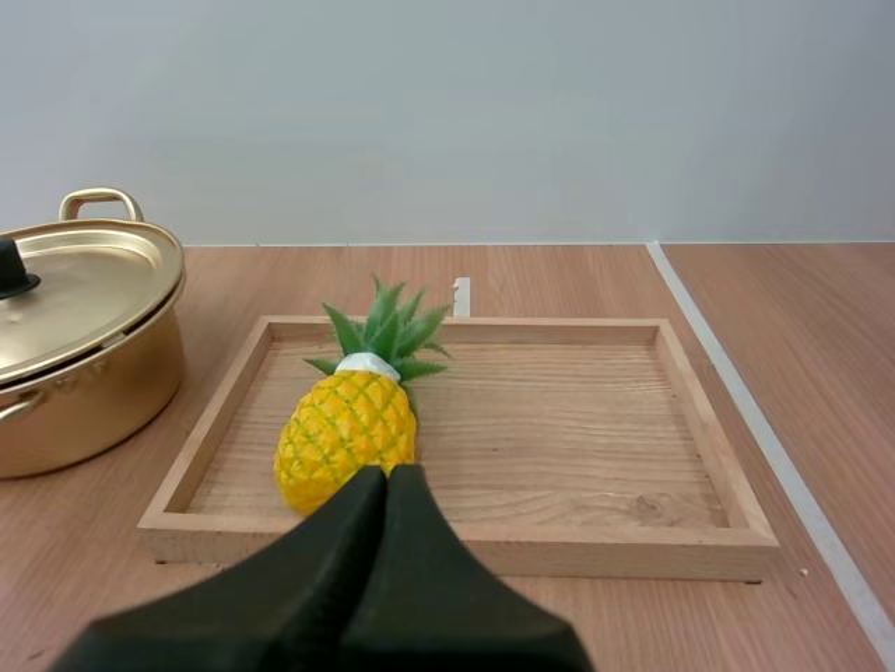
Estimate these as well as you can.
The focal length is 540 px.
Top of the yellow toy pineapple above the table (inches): 2.6
